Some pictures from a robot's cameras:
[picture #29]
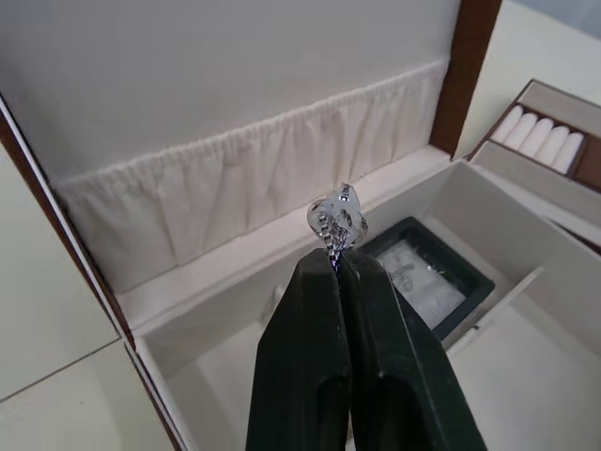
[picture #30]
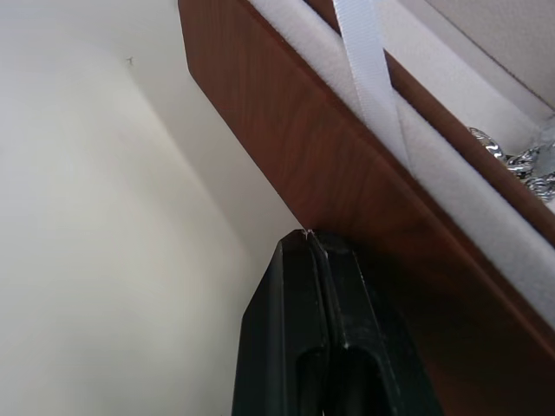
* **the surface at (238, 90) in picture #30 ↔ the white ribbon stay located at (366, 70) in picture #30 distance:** 5cm.
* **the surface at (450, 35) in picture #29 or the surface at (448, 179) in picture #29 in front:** The surface at (450, 35) in picture #29.
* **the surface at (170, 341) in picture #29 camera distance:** 17cm.
